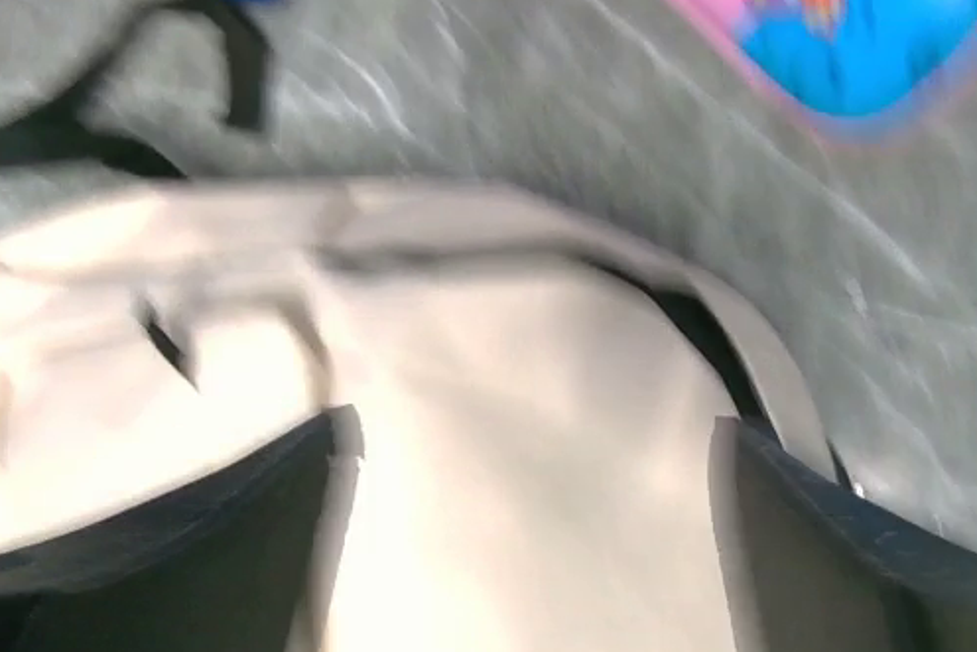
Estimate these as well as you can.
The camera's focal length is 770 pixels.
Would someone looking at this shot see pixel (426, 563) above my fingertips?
No.
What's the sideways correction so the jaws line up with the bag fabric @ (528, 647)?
Left by 0.006 m.
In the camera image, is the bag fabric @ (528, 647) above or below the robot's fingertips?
Below.
